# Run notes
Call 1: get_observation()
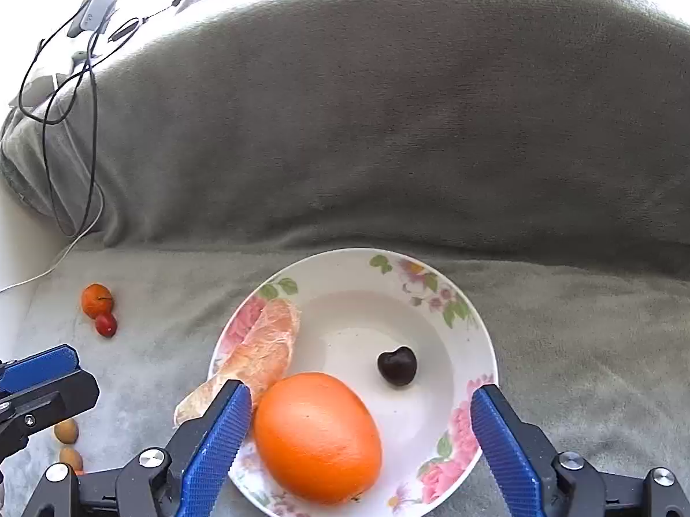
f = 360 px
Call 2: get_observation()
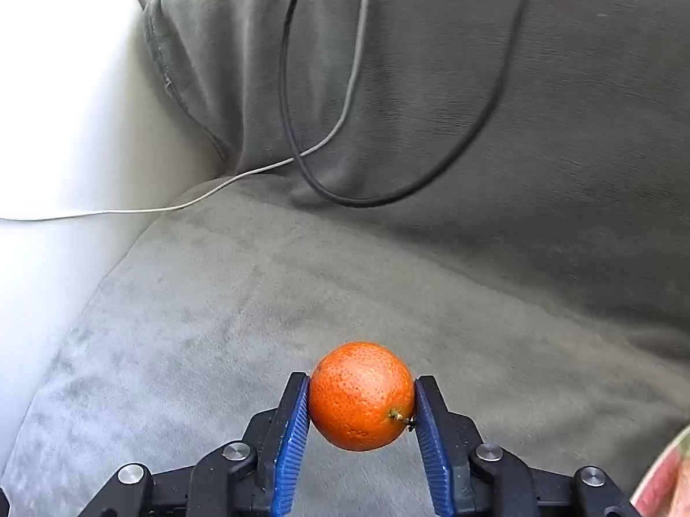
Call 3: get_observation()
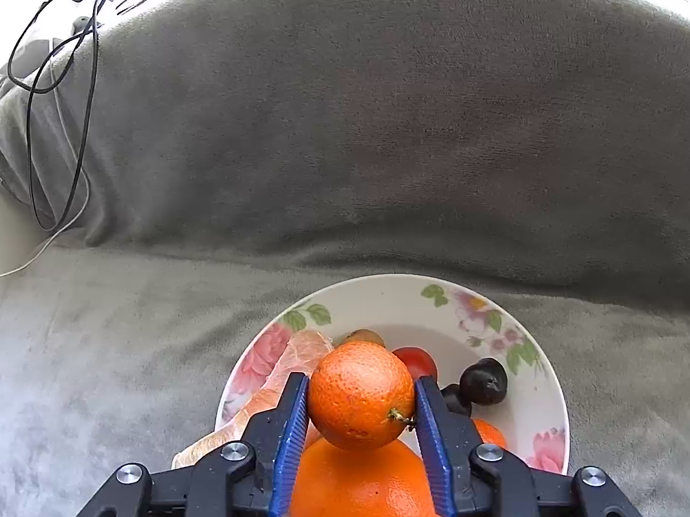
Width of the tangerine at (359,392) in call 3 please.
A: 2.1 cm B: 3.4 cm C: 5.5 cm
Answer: B
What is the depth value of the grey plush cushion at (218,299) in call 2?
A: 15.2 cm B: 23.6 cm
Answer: B
